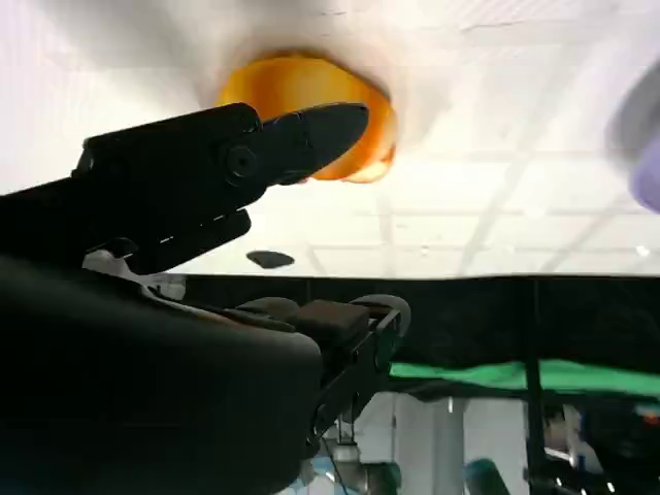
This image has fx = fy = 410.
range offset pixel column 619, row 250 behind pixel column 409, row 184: 9.2 centimetres
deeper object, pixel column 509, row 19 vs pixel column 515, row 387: pixel column 515, row 387
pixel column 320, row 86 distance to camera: 17.5 centimetres
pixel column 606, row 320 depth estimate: 73.5 centimetres
